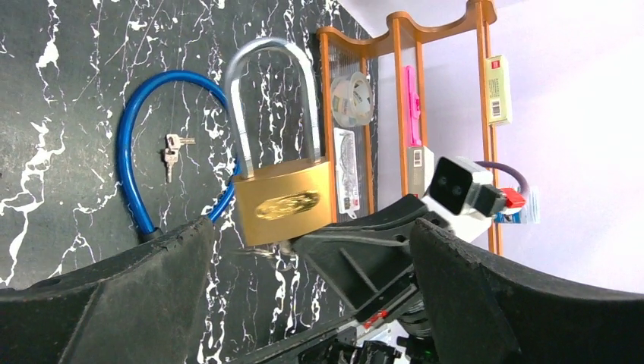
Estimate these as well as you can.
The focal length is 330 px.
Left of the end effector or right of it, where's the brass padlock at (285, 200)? My answer: left.
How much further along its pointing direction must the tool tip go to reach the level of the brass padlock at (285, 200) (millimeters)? 35 millimeters ahead.
